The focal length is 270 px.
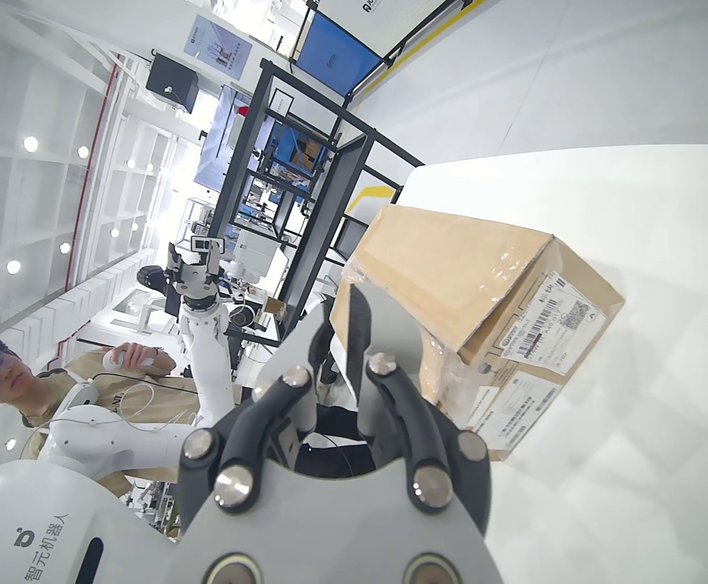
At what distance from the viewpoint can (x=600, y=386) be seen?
0.267 metres

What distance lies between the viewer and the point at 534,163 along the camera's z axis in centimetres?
40.5

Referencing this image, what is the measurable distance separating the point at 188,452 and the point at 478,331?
23.2 cm

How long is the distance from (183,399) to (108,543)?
1.948 feet

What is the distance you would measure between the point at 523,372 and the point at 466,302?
3.93 inches

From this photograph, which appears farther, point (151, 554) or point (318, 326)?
point (151, 554)

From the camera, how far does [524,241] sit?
8.61 inches

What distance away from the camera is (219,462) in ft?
0.218

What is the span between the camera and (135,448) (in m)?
0.489

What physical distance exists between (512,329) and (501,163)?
0.383 meters

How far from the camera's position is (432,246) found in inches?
12.37

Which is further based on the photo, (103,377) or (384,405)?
(103,377)

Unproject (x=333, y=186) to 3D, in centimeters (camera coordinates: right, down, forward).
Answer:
(-5.6, -41.1, 101.9)

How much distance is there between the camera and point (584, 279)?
0.776 feet

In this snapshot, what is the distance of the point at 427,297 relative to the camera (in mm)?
295

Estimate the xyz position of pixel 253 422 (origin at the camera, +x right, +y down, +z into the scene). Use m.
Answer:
(-0.025, 0.034, 0.071)

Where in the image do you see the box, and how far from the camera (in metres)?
[470, 276], 0.251 metres

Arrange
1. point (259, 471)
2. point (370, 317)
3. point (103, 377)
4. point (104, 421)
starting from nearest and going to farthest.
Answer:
point (259, 471)
point (370, 317)
point (104, 421)
point (103, 377)
